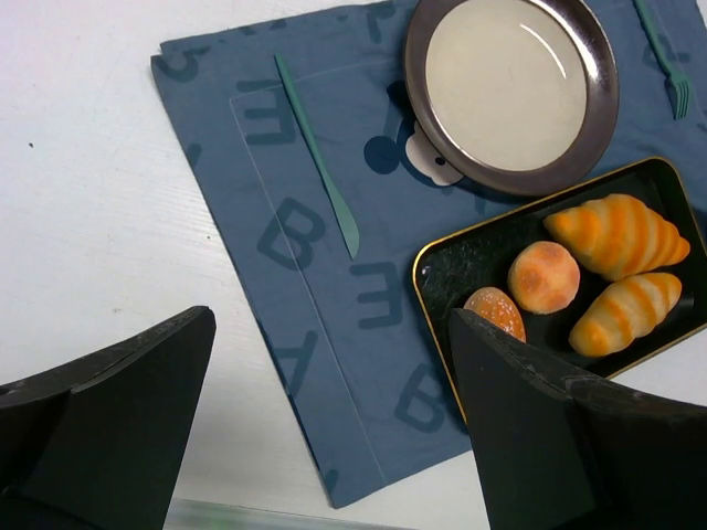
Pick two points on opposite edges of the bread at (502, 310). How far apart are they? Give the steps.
Actual size ≈ 4.7 cm
Endpoints: (472, 294), (523, 322)
Size in the image = √((523 - 472)² + (322 - 294)²) = 58 px
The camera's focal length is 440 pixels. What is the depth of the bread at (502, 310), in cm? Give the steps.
Depth = focal length · actual size / size in the image = 440 · 4.7 / 58 = 35.7 cm
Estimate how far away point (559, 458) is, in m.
0.07
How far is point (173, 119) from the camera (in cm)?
35.3
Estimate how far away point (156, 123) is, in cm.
35.2
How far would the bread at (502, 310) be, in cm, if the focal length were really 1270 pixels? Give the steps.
Depth = focal length · actual size / size in the image = 1270 · 4.7 / 58 = 102.9 cm
